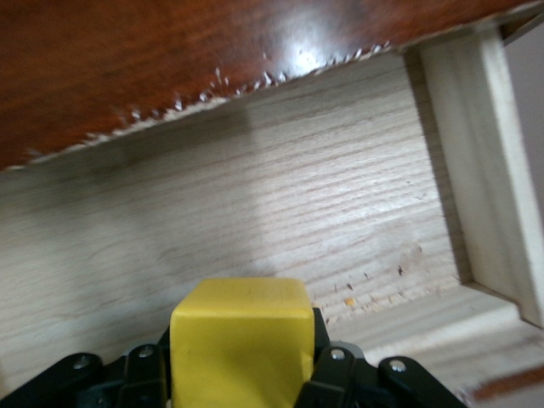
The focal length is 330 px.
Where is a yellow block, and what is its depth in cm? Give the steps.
Location: (242, 331)
Edges: (171, 342), (314, 342)
Size in pixels = 314 − 171 = 143 px
Real size ≈ 4.8 cm
Distance from the camera = focal length × real size / size in pixels = 330 × 4.8 / 143 = 11.1 cm
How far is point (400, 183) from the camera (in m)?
0.20
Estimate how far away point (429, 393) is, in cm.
9.4
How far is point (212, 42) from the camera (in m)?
0.11
